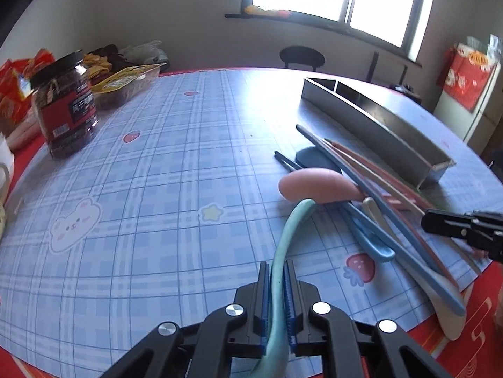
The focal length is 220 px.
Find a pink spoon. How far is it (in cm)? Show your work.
Position in the image: (320, 189)
Opposite edges: (321, 204), (323, 168)
Apparent size = sqrt((323 - 321)**2 + (204 - 168)**2) = 36 px
True size ~ 2.9 cm
Distance = focal length * true size / apparent size = 220 * 2.9 / 36 = 17.7 cm
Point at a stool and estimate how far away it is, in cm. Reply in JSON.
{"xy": [302, 57], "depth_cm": 93.1}
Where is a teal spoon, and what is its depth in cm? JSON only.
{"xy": [292, 232], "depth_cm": 13.4}
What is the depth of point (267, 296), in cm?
9.2
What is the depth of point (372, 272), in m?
0.143
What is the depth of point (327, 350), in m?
0.061
